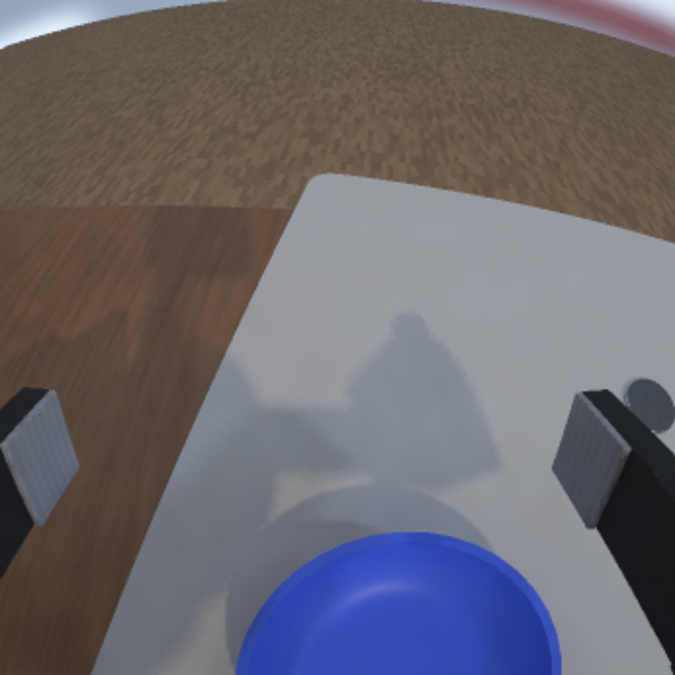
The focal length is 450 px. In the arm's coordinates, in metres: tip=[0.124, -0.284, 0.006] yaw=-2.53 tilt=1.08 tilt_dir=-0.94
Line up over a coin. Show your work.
Coin: at (650, 405)
Going straight down, the gripper lands at: (320, 516)
Error right in the picture ≈ 0.134 m
Error up in the picture ≈ 0.031 m
Picture right, in the arm's axes = (cos(yaw), sin(yaw)) = (cos(-2.53), sin(-2.53)) = (-0.819, -0.574)
Picture up, in the arm's axes = (-sin(yaw), cos(yaw)) = (0.574, -0.819)
Move = error right × picture right + error up × picture up = 0.134 × (-0.819, -0.574) + 0.031 × (0.574, -0.819) = (-0.092, -0.102) m
New position = tip + move = (0.124, -0.284) + (-0.092, -0.102) = (0.032, -0.386) m
Distance to move = √((-0.092)² + (-0.102)²) = 0.137 m
Lined up before moving (within 0.02 m)? 0.137 ≥ 0.02, so no
